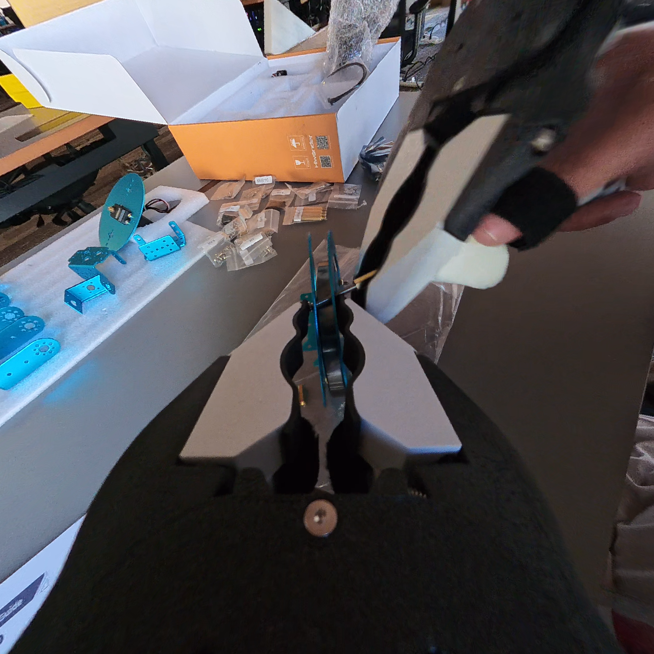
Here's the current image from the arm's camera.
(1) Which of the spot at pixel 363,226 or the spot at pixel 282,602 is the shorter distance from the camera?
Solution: the spot at pixel 282,602
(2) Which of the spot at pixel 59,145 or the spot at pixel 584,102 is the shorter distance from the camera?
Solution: the spot at pixel 584,102
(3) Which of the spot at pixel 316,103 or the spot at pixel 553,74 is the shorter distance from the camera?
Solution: the spot at pixel 553,74
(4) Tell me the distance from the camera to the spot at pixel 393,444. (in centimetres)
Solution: 6.6 cm
